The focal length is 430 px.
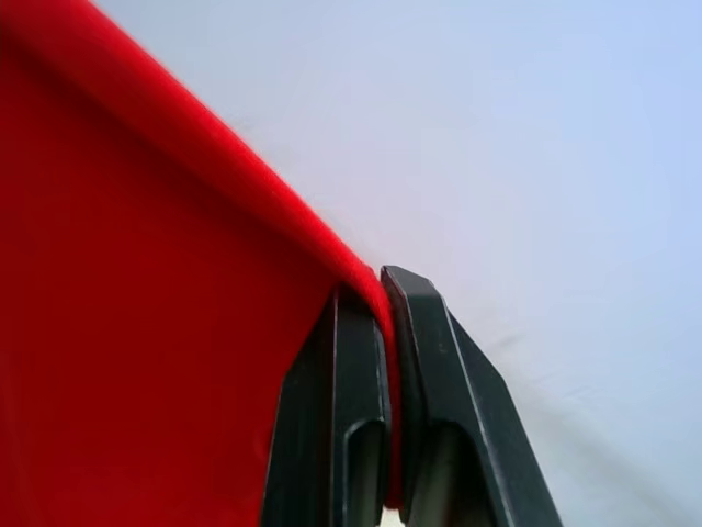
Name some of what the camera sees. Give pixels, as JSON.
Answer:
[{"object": "t-shirt", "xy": [142, 331]}]

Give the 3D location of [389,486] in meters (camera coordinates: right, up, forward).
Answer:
(0.006, -0.034, 0.065)

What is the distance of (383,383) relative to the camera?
0.06 m

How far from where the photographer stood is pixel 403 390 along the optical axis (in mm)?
65

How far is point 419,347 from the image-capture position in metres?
0.07

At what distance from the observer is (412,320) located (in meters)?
0.07

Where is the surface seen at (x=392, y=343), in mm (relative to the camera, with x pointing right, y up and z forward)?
(7, -13, 70)

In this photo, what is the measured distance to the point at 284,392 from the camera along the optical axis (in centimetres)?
6.1

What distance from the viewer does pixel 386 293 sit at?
0.255ft

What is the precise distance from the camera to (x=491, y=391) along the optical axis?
63 mm

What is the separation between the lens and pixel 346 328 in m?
0.07
